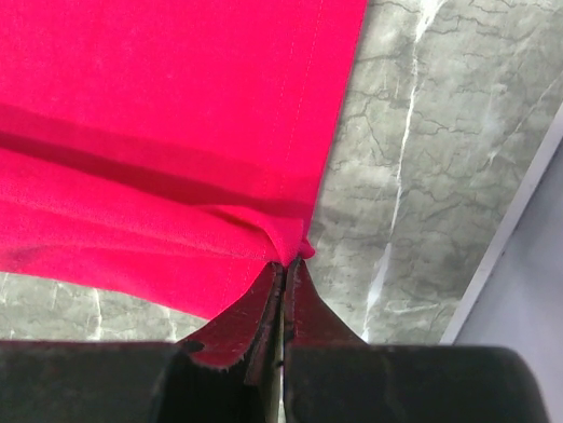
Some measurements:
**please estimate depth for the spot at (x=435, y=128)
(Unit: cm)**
15.5 centimeters

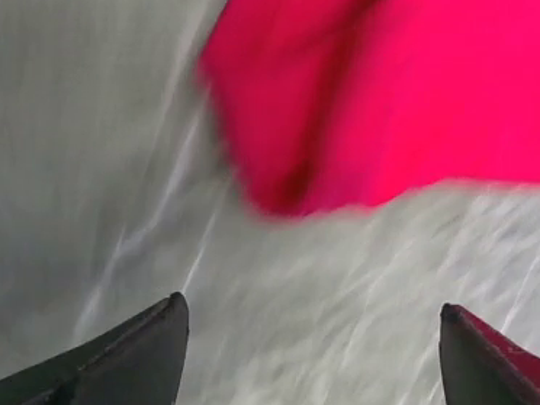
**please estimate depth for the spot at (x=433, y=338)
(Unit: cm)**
31.4 centimeters

